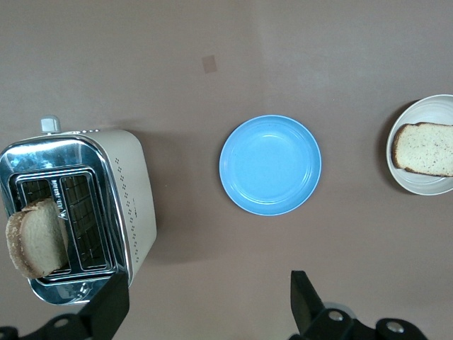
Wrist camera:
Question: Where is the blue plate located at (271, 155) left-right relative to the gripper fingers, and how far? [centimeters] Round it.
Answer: 9 centimeters to the right

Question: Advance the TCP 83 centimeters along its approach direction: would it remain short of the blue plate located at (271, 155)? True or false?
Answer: false

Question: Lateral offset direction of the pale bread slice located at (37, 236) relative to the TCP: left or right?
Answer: left

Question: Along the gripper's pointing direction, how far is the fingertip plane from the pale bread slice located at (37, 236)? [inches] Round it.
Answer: 7 inches

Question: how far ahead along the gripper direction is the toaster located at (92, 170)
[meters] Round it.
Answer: 0.20 meters

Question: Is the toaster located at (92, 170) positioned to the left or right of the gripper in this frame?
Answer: left

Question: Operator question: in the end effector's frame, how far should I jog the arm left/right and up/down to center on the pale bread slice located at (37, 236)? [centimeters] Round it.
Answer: 24 centimeters to the left / 4 centimeters down

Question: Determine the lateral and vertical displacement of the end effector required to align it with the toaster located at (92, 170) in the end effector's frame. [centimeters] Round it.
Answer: 17 centimeters to the left / 5 centimeters up

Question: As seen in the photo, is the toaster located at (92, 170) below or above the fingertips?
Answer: above

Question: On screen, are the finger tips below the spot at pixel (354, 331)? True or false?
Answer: false

